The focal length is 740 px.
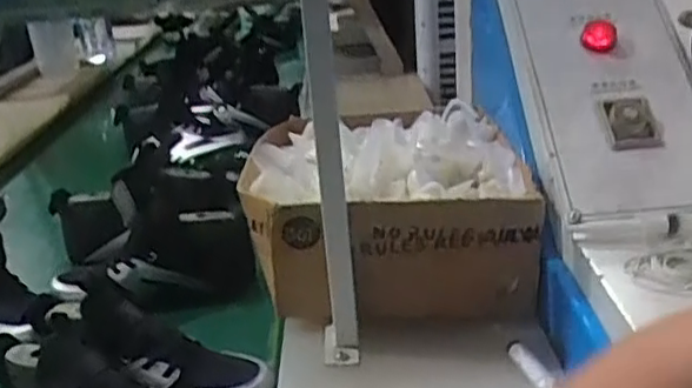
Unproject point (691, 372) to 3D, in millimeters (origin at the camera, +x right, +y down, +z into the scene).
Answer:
(131, 68, 280)

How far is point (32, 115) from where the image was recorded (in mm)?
1545

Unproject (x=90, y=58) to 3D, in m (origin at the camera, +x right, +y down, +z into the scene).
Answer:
(-0.672, -0.357, 1.943)

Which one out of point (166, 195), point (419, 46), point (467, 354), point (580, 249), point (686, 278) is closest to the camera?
point (686, 278)

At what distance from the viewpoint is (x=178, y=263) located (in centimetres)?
85.0

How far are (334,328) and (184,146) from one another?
0.602 m

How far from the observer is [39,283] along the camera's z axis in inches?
39.67

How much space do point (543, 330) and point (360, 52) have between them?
1143 mm

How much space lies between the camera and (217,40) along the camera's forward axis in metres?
1.775

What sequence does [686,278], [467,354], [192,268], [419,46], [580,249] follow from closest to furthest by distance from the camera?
[686,278], [580,249], [467,354], [192,268], [419,46]

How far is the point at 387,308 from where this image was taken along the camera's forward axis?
691 millimetres

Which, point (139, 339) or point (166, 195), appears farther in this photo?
point (166, 195)

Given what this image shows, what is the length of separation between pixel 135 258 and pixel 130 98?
0.805 meters

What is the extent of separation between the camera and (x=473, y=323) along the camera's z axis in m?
0.678

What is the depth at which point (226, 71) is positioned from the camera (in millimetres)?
1542

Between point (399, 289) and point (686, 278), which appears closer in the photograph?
point (686, 278)

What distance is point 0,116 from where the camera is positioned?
1469 millimetres

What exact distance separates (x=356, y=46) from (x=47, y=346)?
123.1 centimetres

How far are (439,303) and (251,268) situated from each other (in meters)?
0.266

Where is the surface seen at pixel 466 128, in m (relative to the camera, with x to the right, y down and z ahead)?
(0.138, -0.075, 0.845)

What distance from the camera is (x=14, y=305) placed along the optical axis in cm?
79.3

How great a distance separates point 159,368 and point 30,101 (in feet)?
3.787
